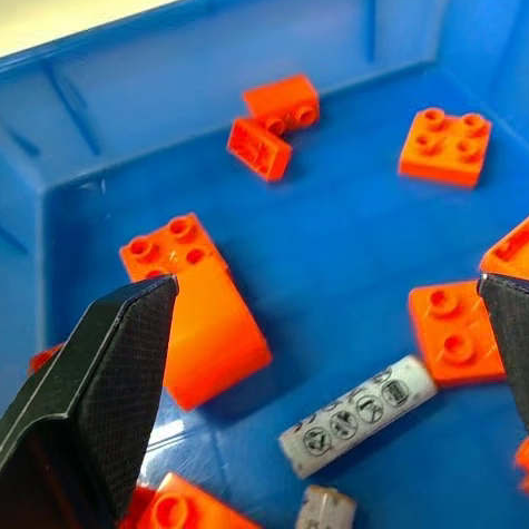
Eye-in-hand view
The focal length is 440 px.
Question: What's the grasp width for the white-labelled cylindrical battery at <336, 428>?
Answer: 13 millimetres

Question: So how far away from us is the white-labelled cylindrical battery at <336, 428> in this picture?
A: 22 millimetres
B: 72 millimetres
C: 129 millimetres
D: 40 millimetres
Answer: C

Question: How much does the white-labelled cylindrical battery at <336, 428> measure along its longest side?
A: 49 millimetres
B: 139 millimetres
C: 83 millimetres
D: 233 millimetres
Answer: A

